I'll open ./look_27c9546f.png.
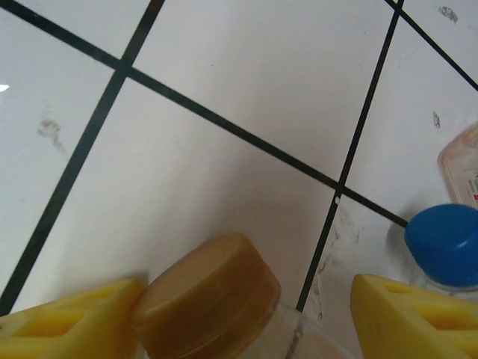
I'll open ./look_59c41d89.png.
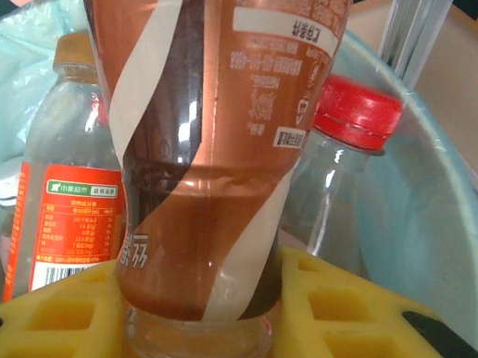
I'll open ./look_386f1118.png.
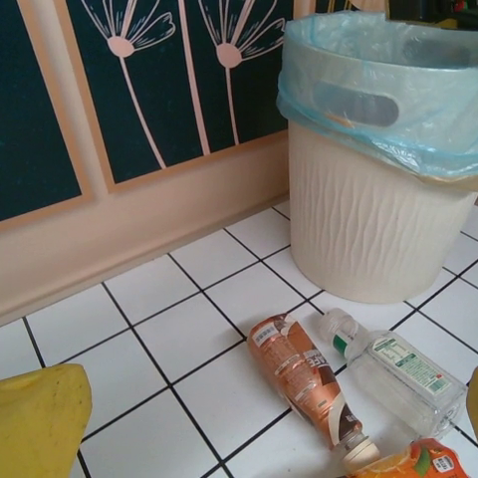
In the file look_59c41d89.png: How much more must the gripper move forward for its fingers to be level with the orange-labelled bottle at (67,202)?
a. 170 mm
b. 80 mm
b
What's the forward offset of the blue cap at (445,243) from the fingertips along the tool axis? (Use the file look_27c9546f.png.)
22 mm.
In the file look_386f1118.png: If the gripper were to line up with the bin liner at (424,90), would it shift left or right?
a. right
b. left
a
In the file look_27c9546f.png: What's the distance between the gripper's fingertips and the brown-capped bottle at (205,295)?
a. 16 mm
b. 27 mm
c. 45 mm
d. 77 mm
b
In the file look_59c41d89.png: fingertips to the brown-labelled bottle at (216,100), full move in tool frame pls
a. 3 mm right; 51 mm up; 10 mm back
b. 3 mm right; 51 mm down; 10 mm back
a
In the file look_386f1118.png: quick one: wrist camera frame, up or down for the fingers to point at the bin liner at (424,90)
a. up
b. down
a
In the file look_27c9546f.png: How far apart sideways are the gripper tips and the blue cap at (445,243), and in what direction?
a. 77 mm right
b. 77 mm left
a
